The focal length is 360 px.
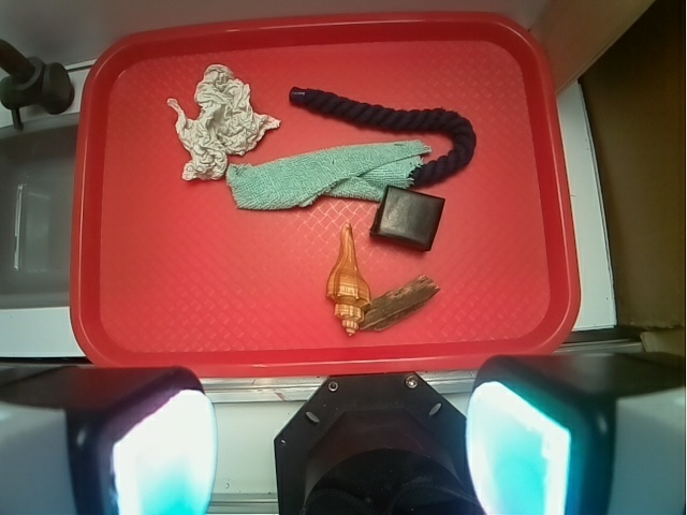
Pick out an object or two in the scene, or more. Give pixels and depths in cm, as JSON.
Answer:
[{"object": "red tray", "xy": [141, 302], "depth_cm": 29.0}, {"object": "shell", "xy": [349, 281], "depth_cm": 26.6}, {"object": "black block", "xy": [408, 218], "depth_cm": 26.7}]

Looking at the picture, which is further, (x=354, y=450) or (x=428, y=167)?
(x=428, y=167)

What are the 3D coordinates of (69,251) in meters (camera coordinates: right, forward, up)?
(-0.229, 0.303, 0.010)

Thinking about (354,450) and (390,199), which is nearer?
(354,450)

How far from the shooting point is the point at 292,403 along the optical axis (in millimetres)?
282

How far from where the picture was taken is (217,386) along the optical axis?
0.919 feet

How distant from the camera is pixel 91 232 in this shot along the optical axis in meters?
0.290

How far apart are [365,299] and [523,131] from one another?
0.657 ft

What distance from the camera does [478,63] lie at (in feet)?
0.984

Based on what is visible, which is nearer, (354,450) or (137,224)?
(354,450)

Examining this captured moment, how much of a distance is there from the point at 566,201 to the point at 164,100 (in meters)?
0.350

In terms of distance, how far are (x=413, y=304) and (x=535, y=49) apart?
0.800 ft

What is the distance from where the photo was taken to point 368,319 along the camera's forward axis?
27.5 cm

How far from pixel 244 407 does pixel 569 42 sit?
390mm

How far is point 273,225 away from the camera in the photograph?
29.2cm

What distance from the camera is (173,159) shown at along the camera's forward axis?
0.299 metres

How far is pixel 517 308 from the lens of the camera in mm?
282

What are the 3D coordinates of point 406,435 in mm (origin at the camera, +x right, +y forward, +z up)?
(50, 216, -107)
